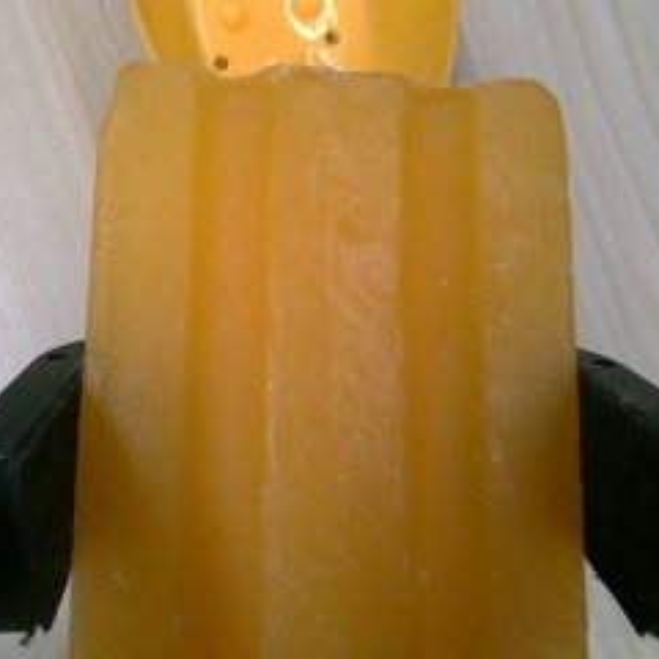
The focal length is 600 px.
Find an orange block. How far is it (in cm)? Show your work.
Position in the image: (333, 383)
Endpoints: (89, 361), (575, 361)
Span in pixels = 575 - 89 = 486 px
Real span: about 6.2 cm
Distance from the camera = focal length * real span / span in pixels = 600 * 6.2 / 486 = 7.7 cm
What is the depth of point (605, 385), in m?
0.076
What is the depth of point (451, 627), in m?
0.073
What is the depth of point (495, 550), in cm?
7.3
